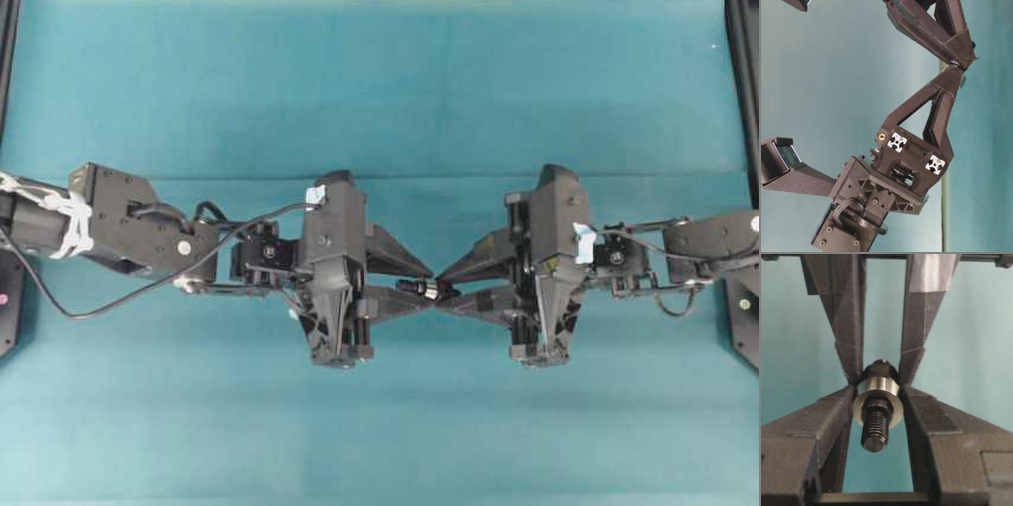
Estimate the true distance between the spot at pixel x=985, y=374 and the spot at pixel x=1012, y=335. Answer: 5.5 cm
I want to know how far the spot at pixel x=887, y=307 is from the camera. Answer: 32.7 cm
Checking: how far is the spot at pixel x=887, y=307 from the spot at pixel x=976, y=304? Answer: 9.2 cm
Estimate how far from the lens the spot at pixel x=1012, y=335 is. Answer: 32.4 cm
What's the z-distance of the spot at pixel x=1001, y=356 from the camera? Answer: 31.1 cm
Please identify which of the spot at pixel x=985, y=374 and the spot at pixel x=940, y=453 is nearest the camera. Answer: the spot at pixel x=940, y=453
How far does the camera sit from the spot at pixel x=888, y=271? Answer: 35.0 cm
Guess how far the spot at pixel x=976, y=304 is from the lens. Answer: 33.9 cm
